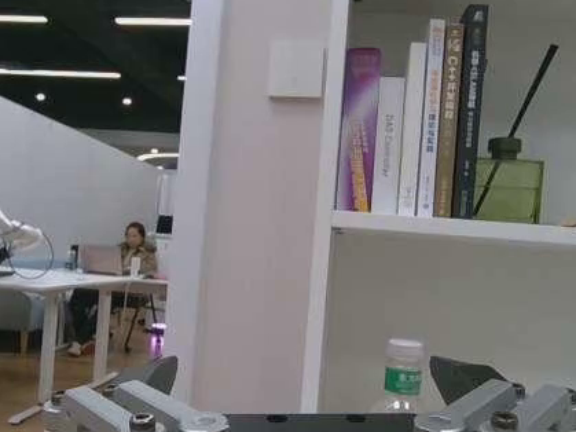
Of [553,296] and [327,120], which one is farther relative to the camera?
[553,296]

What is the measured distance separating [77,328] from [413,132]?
433.0 cm

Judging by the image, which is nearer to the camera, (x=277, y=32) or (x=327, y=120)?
(x=327, y=120)

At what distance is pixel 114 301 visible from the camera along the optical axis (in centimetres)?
427.6

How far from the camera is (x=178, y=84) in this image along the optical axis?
6020 mm

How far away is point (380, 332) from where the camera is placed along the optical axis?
0.817 m

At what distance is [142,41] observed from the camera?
20.799 feet

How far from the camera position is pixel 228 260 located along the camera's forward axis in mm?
861

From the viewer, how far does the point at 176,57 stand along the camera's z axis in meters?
6.238

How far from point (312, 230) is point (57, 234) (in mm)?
4695

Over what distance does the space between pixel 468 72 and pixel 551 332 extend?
41.0 cm

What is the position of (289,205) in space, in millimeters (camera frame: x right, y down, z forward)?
(1, -16, 854)

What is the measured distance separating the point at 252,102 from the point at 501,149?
15.14 inches

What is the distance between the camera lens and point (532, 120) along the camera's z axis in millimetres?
813

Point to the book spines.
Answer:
[408,124]

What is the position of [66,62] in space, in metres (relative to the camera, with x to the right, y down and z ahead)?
(-2.597, -1.794, 6.335)

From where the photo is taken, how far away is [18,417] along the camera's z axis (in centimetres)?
273.0

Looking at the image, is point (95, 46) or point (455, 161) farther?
point (95, 46)
